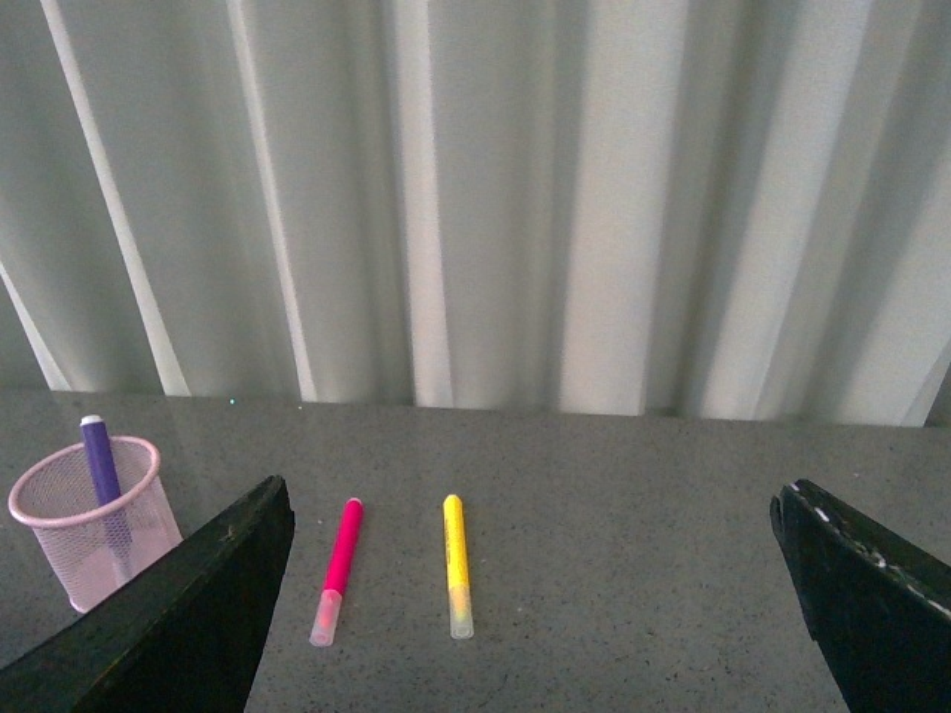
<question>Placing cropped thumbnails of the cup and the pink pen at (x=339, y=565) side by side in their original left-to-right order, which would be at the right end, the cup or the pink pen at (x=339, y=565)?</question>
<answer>The pink pen.</answer>
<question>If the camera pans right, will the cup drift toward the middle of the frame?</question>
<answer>No.</answer>
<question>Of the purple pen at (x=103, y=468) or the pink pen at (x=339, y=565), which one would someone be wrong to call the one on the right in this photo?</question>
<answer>The purple pen.</answer>
